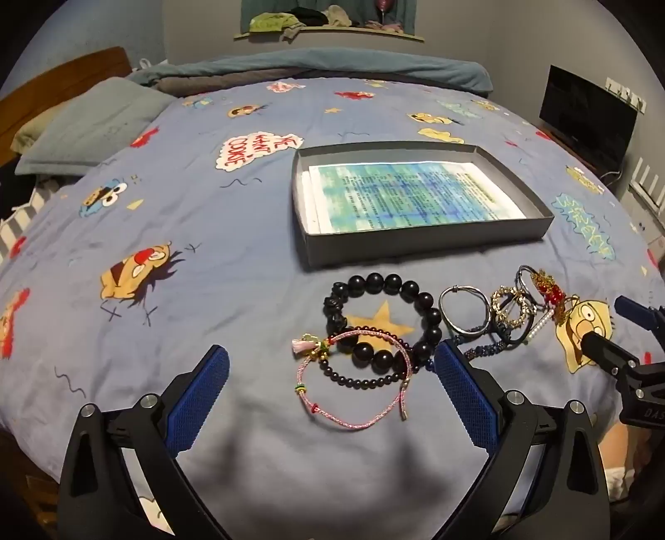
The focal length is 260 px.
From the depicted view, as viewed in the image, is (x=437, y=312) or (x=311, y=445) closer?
(x=311, y=445)

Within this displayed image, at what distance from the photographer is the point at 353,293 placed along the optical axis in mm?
205

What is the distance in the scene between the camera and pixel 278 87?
729mm

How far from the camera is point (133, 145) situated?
44.5cm

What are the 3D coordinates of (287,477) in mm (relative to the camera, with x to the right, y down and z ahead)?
(-29, 133, 127)

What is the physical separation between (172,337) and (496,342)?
25.9 centimetres

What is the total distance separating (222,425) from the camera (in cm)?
14.2

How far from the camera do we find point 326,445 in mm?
141

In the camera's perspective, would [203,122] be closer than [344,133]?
No

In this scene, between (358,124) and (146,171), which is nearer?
(146,171)

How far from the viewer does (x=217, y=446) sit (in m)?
0.133

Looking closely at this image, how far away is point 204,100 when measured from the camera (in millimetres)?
670

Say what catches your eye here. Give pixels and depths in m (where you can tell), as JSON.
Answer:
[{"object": "dark screen", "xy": [588, 112]}, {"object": "folded blanket", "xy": [316, 67], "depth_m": 0.859}, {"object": "grey shallow box", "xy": [416, 243], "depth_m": 0.214}, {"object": "black bead bracelet", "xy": [420, 297]}, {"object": "pink cord bracelet", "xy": [353, 422]}]

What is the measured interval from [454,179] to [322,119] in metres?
0.328

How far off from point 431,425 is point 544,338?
0.134 meters

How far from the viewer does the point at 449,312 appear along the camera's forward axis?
19.2 centimetres

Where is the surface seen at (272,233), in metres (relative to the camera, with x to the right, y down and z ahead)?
(-0.061, -0.042, 0.256)

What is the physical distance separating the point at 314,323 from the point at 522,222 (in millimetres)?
233
